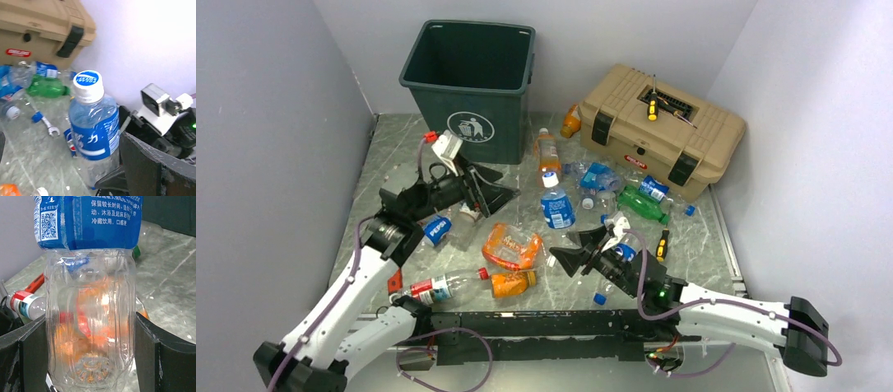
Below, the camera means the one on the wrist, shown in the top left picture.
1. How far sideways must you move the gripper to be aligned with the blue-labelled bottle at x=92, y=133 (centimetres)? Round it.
right 3 cm
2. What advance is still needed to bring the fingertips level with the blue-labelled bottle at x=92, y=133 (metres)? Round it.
0.04 m
